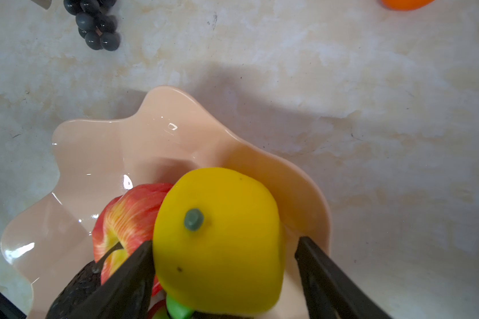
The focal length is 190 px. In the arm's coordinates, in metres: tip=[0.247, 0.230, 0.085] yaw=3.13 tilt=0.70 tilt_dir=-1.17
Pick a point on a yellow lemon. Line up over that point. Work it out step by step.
Yellow lemon: at (217, 243)
Where the gripper would land: (223, 248)
Error right in the picture ~ 0.002 m
Error up in the picture ~ 0.006 m
Picture right, in the arm's axes = (cos(yaw), sin(yaw)) = (cos(3.13), sin(3.13)) = (-1.000, 0.012)
Picture up, in the arm's axes = (-sin(yaw), cos(yaw)) = (-0.012, -1.000)
Move = error right * picture right + error up * picture up = 0.002 * (-1.000, 0.012) + 0.006 * (-0.012, -1.000) = (-0.002, -0.006) m
Goal = tip + move = (0.247, 0.230) + (-0.002, -0.006) = (0.245, 0.224) m
Length of the move = sqrt((-0.002)**2 + (-0.006)**2) = 0.006 m
Lined up to begin with (within 0.02 m)? 0.006 < 0.02, so yes
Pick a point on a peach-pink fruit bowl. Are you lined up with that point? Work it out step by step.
Peach-pink fruit bowl: at (108, 154)
Where the gripper would land: (223, 248)
Error right in the picture ~ -0.113 m
Error up in the picture ~ 0.049 m
Picture right, in the arm's axes = (cos(yaw), sin(yaw)) = (cos(3.13), sin(3.13)) = (-1.000, 0.012)
Picture up, in the arm's axes = (-sin(yaw), cos(yaw)) = (-0.012, -1.000)
Move = error right * picture right + error up * picture up = -0.113 * (-1.000, 0.012) + 0.049 * (-0.012, -1.000) = (0.112, -0.050) m
Goal = tip + move = (0.247, 0.230) + (0.112, -0.050) = (0.359, 0.180) m
Length of the move = sqrt(0.112**2 + (-0.050)**2) = 0.123 m
Lined up (within 0.02 m)? 0.123 >= 0.02, so no
